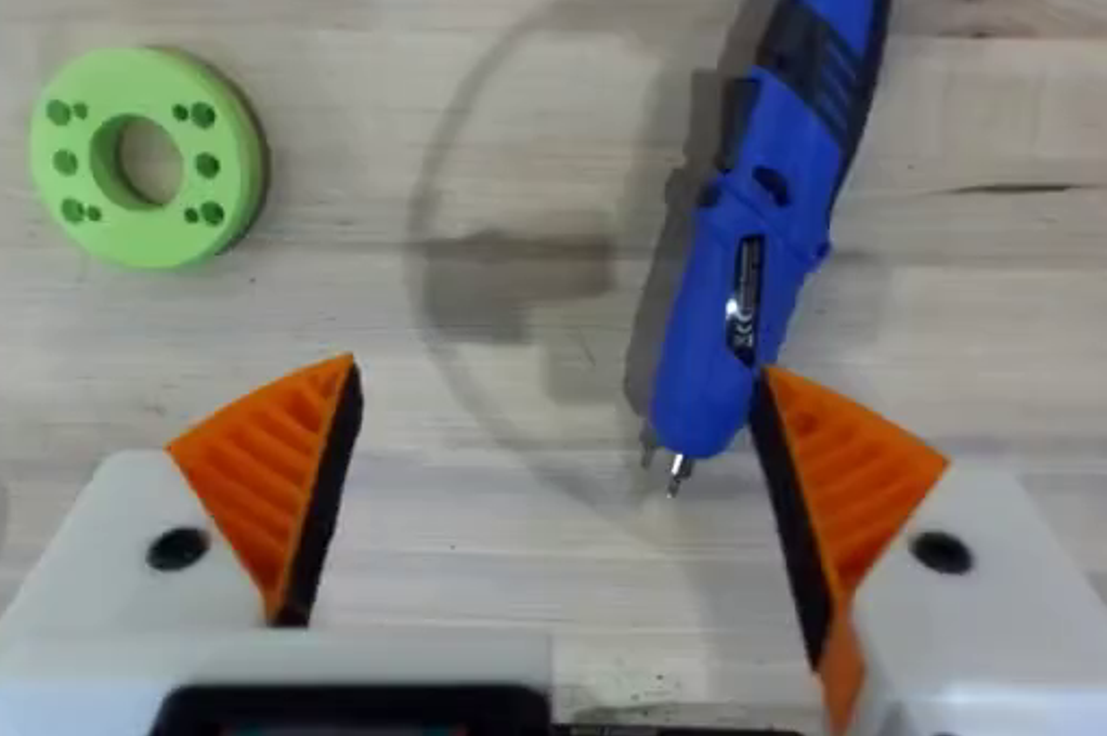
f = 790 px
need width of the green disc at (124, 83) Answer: Approximately 3.6 inches.
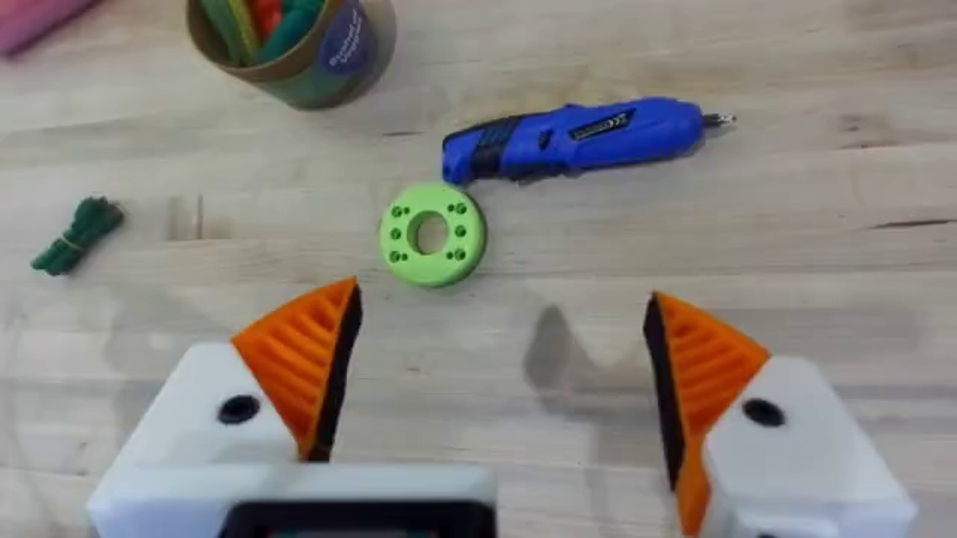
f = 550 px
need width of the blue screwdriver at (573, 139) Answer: Approximately 1.8 inches.
